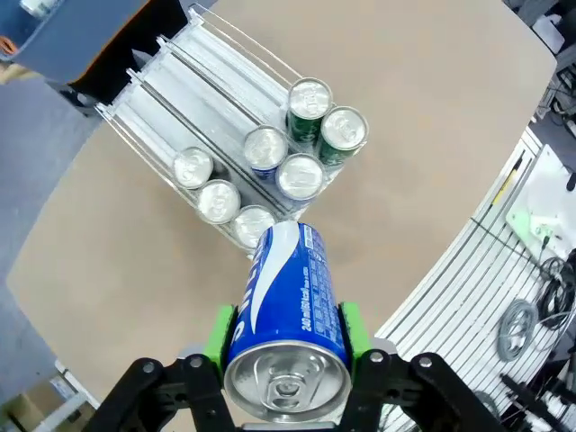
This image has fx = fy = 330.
The surface at <224, 104> appears at a camera distance of 0.49 m.
The surface at <206, 178> is at a depth of 0.37 m.
In camera coordinates, the surface at <400, 29> has a depth of 0.49 m.
The surface at <281, 365> sits 0.11 m from the camera.
